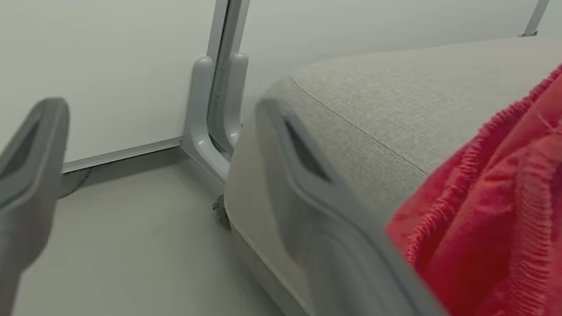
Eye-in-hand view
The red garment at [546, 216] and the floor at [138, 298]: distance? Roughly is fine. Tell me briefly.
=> Best guess: 62 cm.
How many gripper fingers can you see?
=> Two fingers
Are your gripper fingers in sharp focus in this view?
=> No, the gripper fingers look blurry.
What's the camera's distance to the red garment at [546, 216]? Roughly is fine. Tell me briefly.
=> I'd say 19 cm.
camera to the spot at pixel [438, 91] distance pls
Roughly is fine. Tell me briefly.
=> The camera is 60 cm from the spot at pixel [438, 91].
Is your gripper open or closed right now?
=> The gripper is open, with a wide gap between its fingers.
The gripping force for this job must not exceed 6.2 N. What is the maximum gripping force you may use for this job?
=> 6.2 N
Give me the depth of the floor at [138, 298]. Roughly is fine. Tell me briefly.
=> I'd estimate 71 cm.
